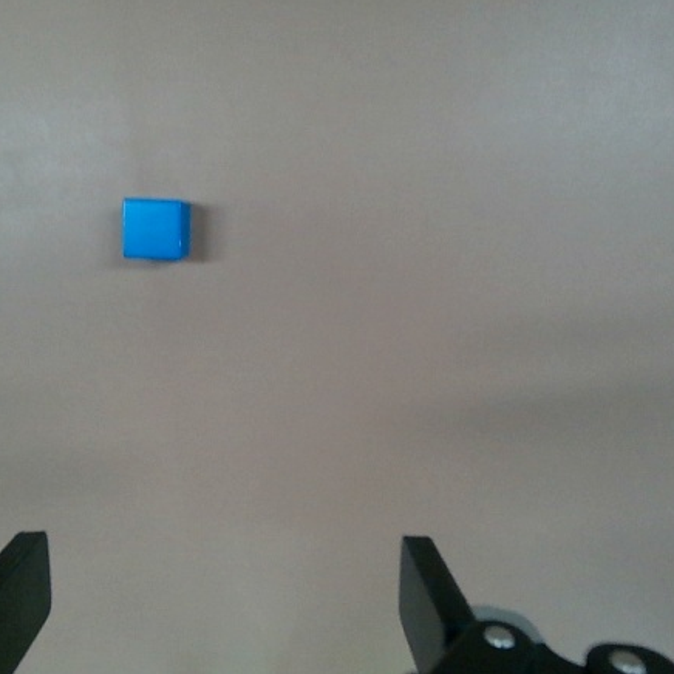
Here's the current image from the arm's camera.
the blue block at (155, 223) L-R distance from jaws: left: 0.08 m
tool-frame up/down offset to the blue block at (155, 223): up: 0.11 m
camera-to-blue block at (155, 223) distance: 0.50 m
